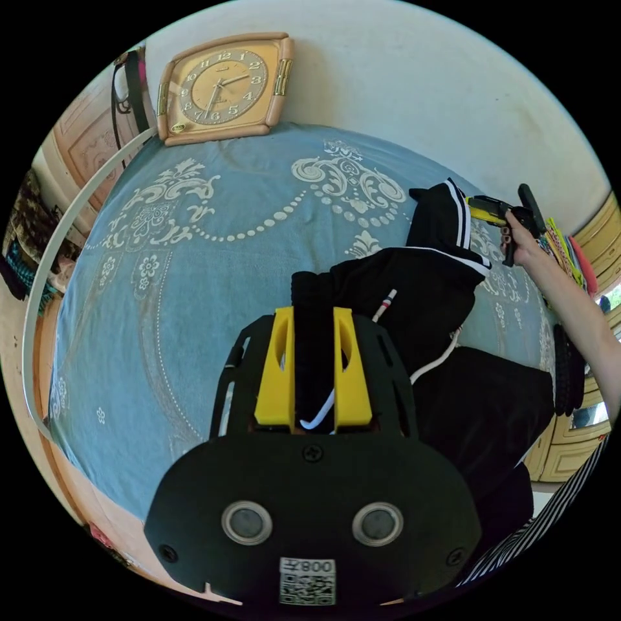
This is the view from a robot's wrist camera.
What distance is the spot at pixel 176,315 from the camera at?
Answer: 18.2 cm
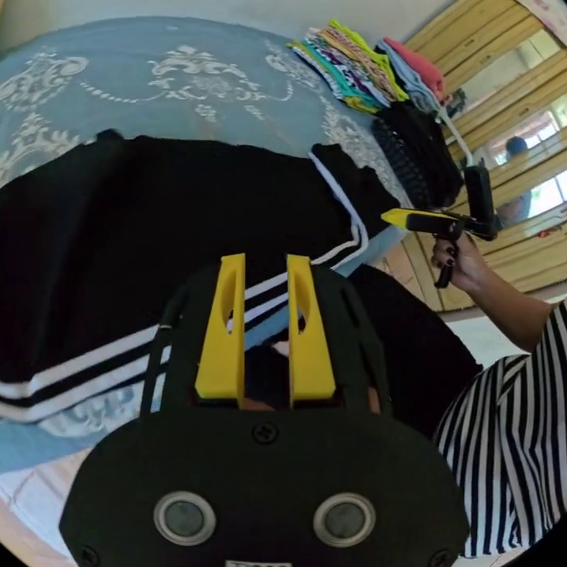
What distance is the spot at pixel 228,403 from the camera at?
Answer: 6.3 cm
